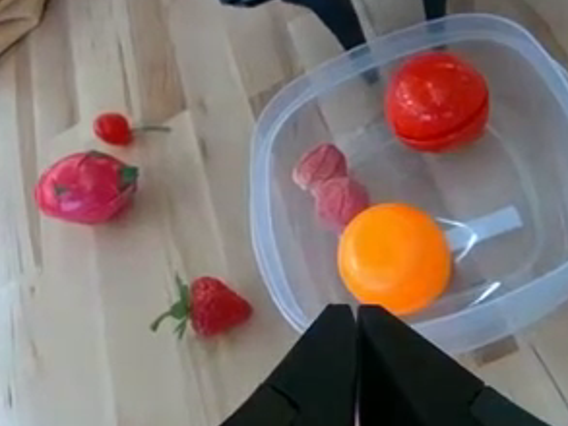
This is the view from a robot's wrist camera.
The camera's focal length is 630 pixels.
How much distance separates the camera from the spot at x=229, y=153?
41.0 cm
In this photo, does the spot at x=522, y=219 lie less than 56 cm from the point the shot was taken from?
yep
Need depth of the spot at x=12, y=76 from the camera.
55.6 cm
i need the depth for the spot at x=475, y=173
33.2 cm
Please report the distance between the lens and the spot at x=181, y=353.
35.6 cm
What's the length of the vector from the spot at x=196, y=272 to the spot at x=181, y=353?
5.0 cm
